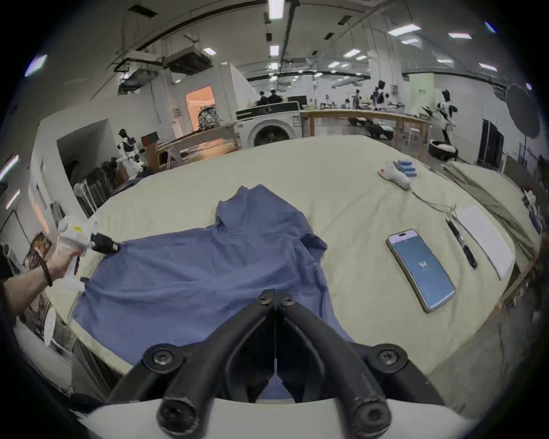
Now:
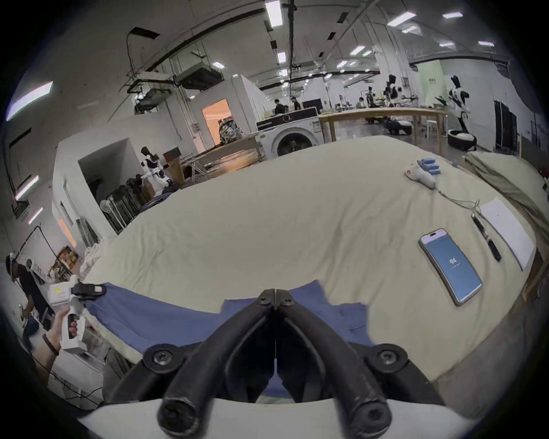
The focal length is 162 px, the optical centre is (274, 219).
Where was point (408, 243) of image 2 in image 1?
[374, 242]
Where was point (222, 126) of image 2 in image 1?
[202, 113]
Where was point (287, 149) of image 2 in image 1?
[264, 141]
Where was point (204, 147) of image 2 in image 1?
[182, 133]
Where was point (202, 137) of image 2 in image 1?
[182, 122]
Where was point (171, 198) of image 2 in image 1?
[144, 183]
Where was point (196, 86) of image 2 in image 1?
[183, 70]
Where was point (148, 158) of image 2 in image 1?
[125, 140]
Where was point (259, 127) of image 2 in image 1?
[238, 116]
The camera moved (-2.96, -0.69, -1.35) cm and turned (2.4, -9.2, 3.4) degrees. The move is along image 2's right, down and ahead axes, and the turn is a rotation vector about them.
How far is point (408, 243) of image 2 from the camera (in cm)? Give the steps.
In image 1: (374, 242)
Lens distortion: too large to triangulate
Depth by eye ≈ 23.5 cm
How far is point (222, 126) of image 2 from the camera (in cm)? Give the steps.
In image 1: (202, 113)
Lens distortion: too large to triangulate
Depth by eye ≈ 159.2 cm
